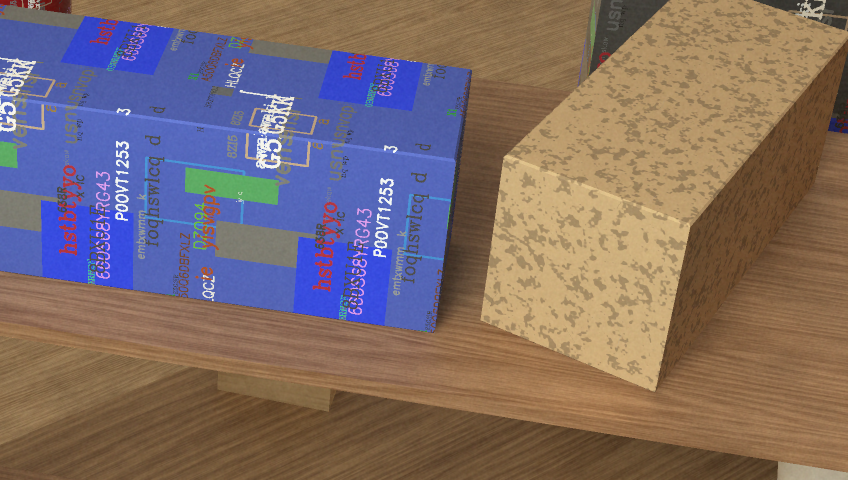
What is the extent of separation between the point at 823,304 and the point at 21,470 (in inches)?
19.00

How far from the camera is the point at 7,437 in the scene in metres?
2.22

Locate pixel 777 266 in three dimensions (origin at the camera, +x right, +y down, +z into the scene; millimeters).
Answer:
(141, 11, 768)

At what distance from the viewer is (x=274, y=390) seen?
111.5 cm

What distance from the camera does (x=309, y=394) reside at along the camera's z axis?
43.78 inches

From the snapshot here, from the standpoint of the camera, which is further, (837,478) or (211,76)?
(837,478)

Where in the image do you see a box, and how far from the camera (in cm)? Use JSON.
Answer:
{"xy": [661, 183], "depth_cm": 67.2}

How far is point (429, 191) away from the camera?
676 mm

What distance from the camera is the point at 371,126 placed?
2.231 ft

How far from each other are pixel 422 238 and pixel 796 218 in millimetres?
190

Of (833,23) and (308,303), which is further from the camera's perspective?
(833,23)

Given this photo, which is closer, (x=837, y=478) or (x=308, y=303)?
(x=308, y=303)

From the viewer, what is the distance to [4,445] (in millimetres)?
1067

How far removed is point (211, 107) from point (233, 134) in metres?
0.02

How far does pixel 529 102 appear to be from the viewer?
0.85m

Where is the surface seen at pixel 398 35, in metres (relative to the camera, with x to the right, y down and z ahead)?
(-0.041, -0.326, 3.084)

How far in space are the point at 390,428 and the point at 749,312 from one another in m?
0.40

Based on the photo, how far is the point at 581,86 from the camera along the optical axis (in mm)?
722
